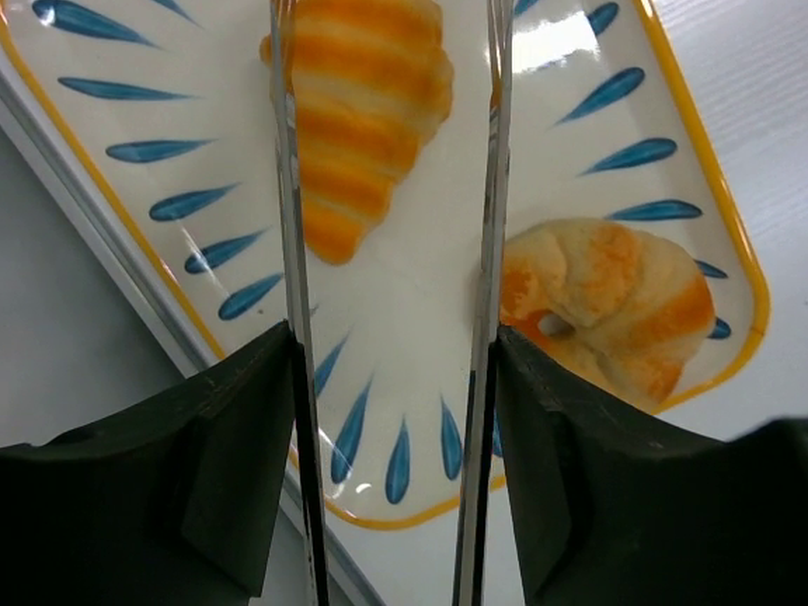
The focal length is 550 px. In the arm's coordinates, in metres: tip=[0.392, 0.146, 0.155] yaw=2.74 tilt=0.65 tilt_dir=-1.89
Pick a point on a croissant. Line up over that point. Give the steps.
Croissant: pixel (369, 65)
Where the gripper would land: (424, 246)
Error right in the picture ≈ -0.017 m
Error up in the picture ≈ 0.082 m
Picture right, in the arm's axes = (cos(yaw), sin(yaw)) = (cos(2.74), sin(2.74)) = (-0.920, 0.391)
Picture up, in the arm's axes = (-sin(yaw), cos(yaw)) = (-0.391, -0.920)
Move = error right × picture right + error up × picture up = -0.017 × (-0.920, 0.391) + 0.082 × (-0.391, -0.920) = (-0.016, -0.082) m
Target = tip + move = (0.392, 0.146) + (-0.016, -0.082) = (0.376, 0.064) m
Length of the move = √((-0.016)² + (-0.082)²) = 0.084 m
Lined up to begin with (within 0.02 m)? 0.084 ≥ 0.02, so no
